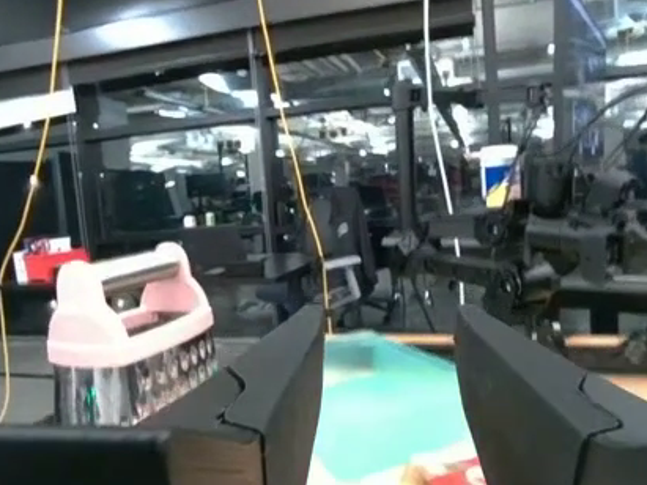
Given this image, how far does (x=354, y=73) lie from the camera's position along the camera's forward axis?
140.15 inches

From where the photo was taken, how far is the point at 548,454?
0.217 ft

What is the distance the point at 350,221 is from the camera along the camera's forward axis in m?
3.279

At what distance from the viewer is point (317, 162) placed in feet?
11.941

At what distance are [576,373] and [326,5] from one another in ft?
11.198

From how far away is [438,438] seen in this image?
54.7 cm

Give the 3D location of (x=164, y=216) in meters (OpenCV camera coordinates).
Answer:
(-1.245, -0.205, 4.041)

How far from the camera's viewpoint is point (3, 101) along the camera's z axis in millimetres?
4057

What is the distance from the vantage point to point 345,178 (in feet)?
11.772

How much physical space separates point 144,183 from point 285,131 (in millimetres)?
1274

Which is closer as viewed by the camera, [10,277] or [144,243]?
[10,277]

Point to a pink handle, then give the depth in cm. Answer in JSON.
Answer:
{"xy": [133, 336], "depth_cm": 36.4}

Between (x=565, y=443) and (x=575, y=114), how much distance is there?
1063 millimetres

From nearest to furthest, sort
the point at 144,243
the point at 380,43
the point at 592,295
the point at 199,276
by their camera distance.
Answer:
the point at 592,295 → the point at 199,276 → the point at 380,43 → the point at 144,243

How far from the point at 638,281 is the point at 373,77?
9.547 feet

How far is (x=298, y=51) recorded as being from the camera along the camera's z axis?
3.416m

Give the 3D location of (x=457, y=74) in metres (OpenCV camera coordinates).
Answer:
(0.913, -1.142, 3.429)

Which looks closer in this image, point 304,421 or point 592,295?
point 304,421
